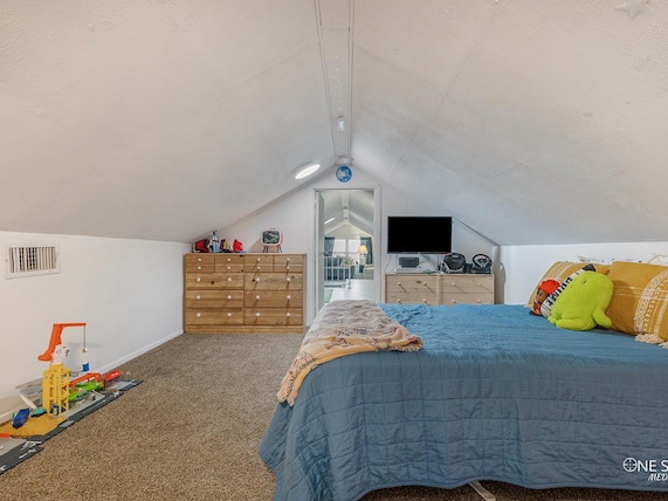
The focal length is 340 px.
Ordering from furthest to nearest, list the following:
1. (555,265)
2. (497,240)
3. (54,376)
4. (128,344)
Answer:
(497,240) → (128,344) → (555,265) → (54,376)

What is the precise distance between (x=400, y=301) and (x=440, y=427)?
9.58 ft

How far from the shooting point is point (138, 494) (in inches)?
59.3

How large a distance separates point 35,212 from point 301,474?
7.24ft

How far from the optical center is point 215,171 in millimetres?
2987

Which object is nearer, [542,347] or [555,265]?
[542,347]

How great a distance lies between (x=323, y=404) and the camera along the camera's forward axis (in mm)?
1359

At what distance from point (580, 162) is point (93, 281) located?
3.60 meters

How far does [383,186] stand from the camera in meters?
4.74

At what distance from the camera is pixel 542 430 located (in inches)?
52.7

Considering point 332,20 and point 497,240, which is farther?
point 497,240

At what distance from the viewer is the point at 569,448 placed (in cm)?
133

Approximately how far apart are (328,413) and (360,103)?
2.28 meters

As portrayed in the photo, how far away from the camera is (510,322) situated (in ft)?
6.97

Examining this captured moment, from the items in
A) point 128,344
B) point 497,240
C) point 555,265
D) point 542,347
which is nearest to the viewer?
point 542,347

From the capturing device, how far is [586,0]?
1.06 m

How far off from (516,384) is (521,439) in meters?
0.21

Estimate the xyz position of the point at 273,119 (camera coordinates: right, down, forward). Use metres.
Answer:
(-0.46, -1.00, 2.63)

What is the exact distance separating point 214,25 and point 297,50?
1.86 ft

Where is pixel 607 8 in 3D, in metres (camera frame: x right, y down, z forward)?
(0.85, -0.75, 1.04)

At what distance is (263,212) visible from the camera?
4868mm

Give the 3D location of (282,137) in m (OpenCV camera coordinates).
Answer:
(-0.45, -0.99, 3.01)

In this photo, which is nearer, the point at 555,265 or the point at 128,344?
the point at 555,265
